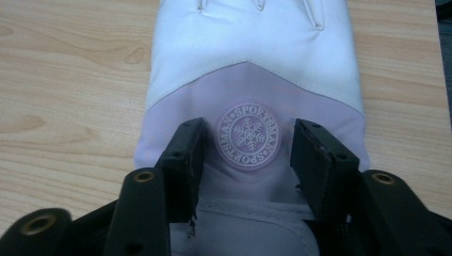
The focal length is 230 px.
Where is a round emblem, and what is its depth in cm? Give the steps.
Pixel: (248, 132)
Edges: (248, 104), (248, 169)
Span in the image = 169 − 104 = 65 px
True span ≈ 2.5 cm
Depth = focal length × true span / span in the image = 230 × 2.5 / 65 = 8.8 cm
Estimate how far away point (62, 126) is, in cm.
13.6
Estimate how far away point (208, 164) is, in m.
0.093
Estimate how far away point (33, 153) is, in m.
0.131
